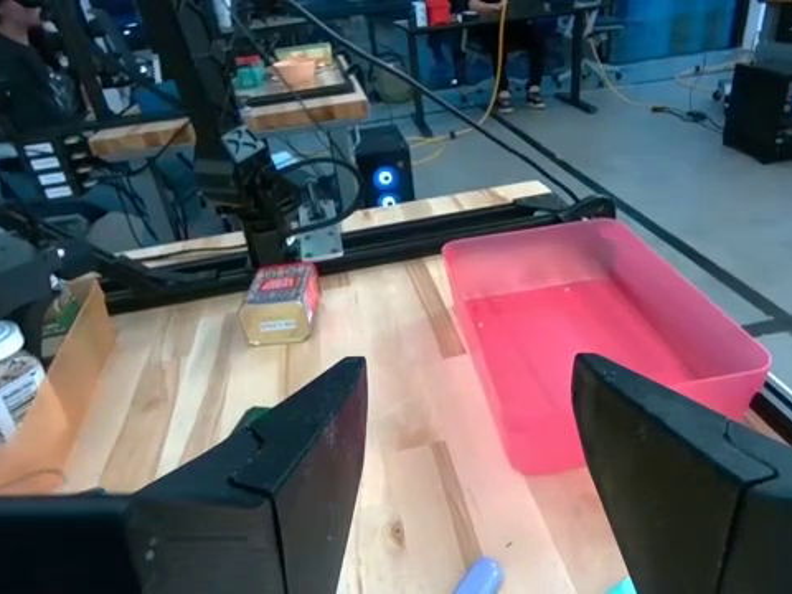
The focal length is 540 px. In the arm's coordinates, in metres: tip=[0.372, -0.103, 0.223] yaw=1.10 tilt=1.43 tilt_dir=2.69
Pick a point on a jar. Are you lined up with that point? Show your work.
Jar: at (5, 370)
Spot straight below the gripper: below the image
Gap right in the image ≈ -0.342 m
Gap up in the image ≈ 0.228 m
Image right, in the arm's axes = (cos(yaw), sin(yaw)) = (cos(1.10), sin(1.10)) = (0.454, 0.891)
Image up, in the arm's axes = (-sin(yaw), cos(yaw)) = (-0.891, 0.454)
Move = gap right * image right + gap up * image up = -0.342 * (0.454, 0.891) + 0.228 * (-0.891, 0.454) = (-0.358, -0.201) m
Target = tip + move = (0.372, -0.103) + (-0.358, -0.201) = (0.014, -0.304) m
Distance to move = sqrt((-0.358)^2 + (-0.201)^2) = 0.411 m
Lined up (within 0.02 m)? 0.411 >= 0.02, so no
